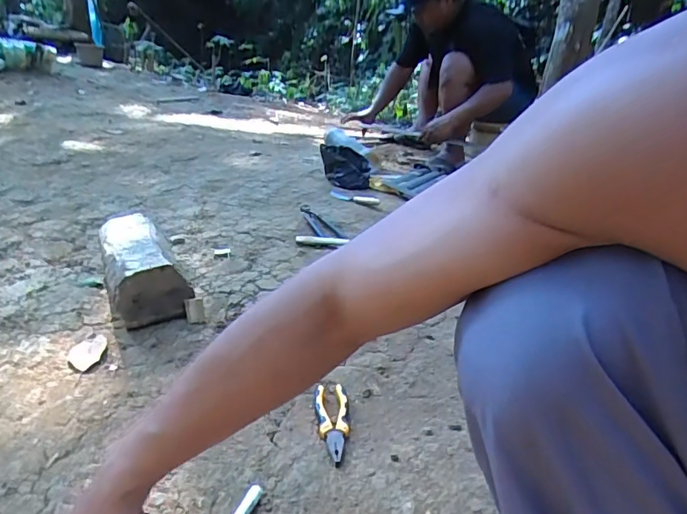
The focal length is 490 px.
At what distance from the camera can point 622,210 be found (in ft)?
0.655

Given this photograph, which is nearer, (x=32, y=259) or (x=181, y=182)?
(x=32, y=259)

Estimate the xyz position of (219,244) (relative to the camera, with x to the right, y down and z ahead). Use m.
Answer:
(-0.320, -0.032, 1.268)

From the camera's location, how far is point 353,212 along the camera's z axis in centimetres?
151.4

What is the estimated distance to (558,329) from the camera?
0.715 ft

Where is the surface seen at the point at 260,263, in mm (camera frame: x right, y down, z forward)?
(-196, 15, 1157)

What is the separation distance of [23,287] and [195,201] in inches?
23.71

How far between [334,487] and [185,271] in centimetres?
66.1

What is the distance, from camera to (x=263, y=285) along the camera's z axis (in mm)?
1051

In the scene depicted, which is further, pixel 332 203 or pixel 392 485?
pixel 332 203

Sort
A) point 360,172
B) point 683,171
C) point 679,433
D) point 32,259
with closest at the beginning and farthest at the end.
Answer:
point 683,171 < point 679,433 < point 32,259 < point 360,172

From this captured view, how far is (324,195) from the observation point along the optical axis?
1.635 m

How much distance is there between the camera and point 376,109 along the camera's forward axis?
233.2 cm

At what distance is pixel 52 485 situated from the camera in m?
0.608

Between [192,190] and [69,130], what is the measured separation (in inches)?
46.51

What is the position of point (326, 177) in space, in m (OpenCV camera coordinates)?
(-0.059, -0.281, 1.743)

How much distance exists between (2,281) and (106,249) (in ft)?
0.905

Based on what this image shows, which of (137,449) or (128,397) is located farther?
(128,397)

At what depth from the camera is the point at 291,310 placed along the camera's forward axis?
0.354 metres

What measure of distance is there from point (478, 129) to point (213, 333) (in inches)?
65.51

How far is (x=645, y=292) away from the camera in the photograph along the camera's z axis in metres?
0.205

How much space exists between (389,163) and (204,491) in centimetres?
177.6

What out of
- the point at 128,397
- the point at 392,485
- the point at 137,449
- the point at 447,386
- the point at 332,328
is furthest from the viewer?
the point at 447,386
